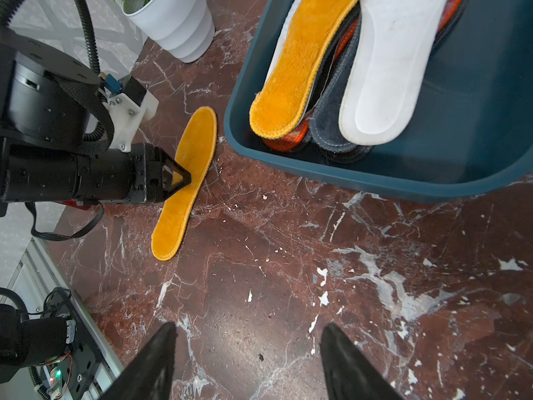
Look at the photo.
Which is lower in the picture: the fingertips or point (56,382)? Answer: point (56,382)
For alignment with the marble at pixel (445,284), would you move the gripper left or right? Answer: right
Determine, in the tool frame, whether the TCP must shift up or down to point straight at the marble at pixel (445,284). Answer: down
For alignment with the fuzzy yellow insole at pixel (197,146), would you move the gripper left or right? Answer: left
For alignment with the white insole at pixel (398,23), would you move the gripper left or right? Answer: right
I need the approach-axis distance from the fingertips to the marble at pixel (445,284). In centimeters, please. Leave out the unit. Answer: 7.8
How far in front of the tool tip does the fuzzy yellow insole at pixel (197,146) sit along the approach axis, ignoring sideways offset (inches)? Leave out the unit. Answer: 11.8
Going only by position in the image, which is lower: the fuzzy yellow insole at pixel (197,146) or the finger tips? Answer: the finger tips
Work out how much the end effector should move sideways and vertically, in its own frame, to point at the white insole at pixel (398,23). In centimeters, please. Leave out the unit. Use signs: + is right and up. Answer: [14.0, 13.4]
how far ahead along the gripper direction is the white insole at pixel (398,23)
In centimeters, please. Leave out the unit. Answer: 19.8
